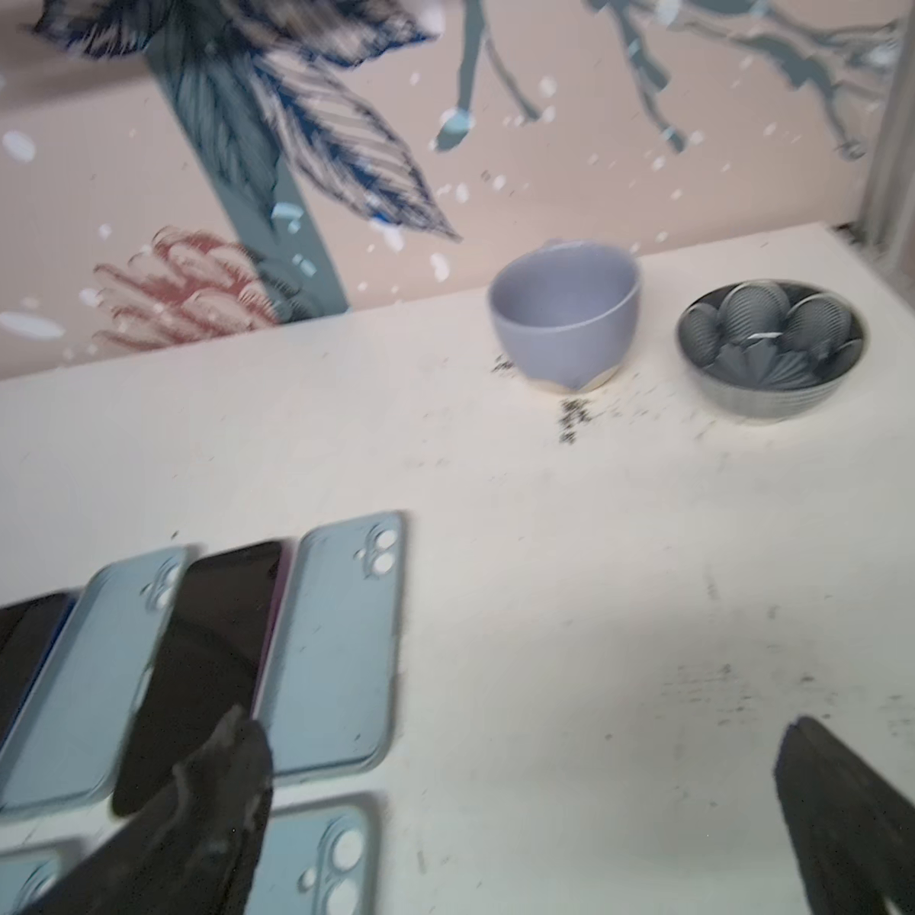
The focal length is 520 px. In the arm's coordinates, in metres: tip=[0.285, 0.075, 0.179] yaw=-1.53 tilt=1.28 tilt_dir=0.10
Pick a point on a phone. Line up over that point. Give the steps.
Phone: at (213, 643)
Going straight down, the gripper lands at: (602, 896)
Offset right in the picture ≈ -0.223 m
Offset up in the picture ≈ 0.119 m
Picture right, in the arm's axes = (cos(yaw), sin(yaw)) = (cos(-1.53), sin(-1.53)) = (0.041, -0.999)
Picture up, in the arm's axes = (-sin(yaw), cos(yaw)) = (0.999, 0.041)
Move = offset right × picture right + offset up × picture up = -0.223 × (0.041, -0.999) + 0.119 × (0.999, 0.041) = (0.110, 0.228) m
Target = tip + move = (0.285, 0.075) + (0.110, 0.228) = (0.395, 0.303) m
Distance to move = √(0.110² + 0.228²) = 0.253 m
Lined up to begin with (within 0.02 m)? 0.253 ≥ 0.02, so no
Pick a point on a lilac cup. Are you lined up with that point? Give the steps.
Lilac cup: at (564, 293)
Going straight down, the gripper lands at: (602, 896)
Offset right in the picture ≈ 0.014 m (as if seen from straight overhead; perspective puts the point's pixel left of the landing spot)
Offset up in the picture ≈ 0.366 m
Picture right, in the arm's axes = (cos(yaw), sin(yaw)) = (cos(-1.53), sin(-1.53)) = (0.041, -0.999)
Picture up, in the arm's axes = (-sin(yaw), cos(yaw)) = (0.999, 0.041)
Move = offset right × picture right + offset up × picture up = 0.014 × (0.041, -0.999) + 0.366 × (0.999, 0.041) = (0.366, 0.001) m
Target = tip + move = (0.285, 0.075) + (0.366, 0.001) = (0.651, 0.076) m
Distance to move = √(0.366² + 0.001²) = 0.366 m
Lined up (within 0.02 m)? 0.366 ≥ 0.02, so no
